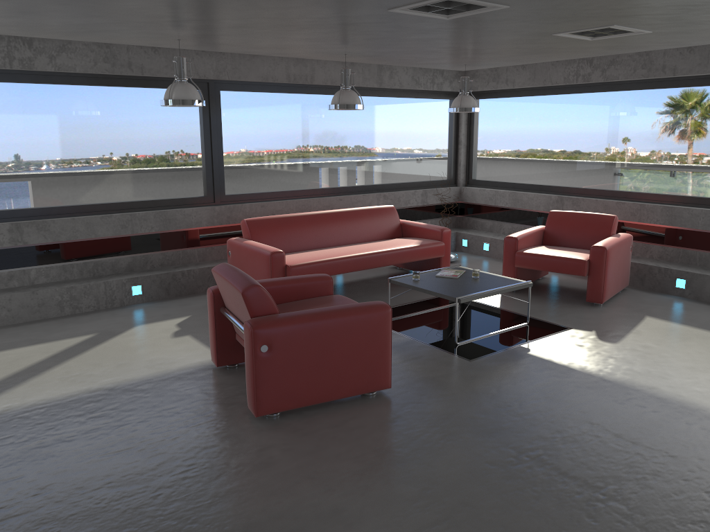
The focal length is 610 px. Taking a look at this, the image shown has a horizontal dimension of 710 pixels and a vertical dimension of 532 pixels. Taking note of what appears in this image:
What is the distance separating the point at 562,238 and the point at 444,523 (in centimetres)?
518

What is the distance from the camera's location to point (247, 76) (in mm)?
7466

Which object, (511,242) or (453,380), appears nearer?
(453,380)

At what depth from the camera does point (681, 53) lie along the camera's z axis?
7.01 meters

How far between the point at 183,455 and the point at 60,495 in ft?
2.18

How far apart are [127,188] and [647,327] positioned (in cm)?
570

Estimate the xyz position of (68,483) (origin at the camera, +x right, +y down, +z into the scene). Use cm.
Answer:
(-154, 118, 331)

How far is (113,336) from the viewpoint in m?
5.71

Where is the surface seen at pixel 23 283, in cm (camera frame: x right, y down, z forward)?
(-343, 18, 637)

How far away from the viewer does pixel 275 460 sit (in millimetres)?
3534

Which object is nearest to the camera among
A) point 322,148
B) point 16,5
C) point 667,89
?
point 16,5

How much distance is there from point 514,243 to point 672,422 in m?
3.33

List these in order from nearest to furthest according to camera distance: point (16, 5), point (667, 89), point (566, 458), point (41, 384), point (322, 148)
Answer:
point (566, 458) → point (16, 5) → point (41, 384) → point (667, 89) → point (322, 148)

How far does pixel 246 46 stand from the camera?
578 centimetres

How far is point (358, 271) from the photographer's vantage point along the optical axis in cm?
830

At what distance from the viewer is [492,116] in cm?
953

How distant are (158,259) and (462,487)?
502 centimetres

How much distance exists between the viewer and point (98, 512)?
10.1 feet

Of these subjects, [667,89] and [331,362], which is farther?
[667,89]

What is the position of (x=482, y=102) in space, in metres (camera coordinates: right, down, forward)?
(2.01, -2.57, 9.65)

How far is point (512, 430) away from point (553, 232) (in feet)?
13.7

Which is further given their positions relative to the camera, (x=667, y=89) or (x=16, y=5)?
(x=667, y=89)

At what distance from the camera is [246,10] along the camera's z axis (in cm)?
407
